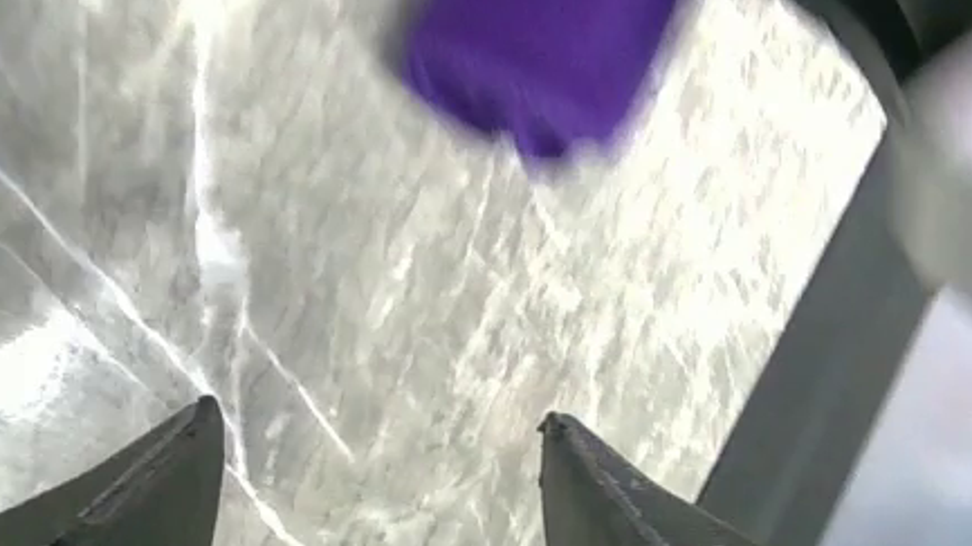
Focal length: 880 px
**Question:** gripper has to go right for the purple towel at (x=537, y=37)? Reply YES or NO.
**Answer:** YES

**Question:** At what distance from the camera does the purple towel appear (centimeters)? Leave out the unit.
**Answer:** 21.5

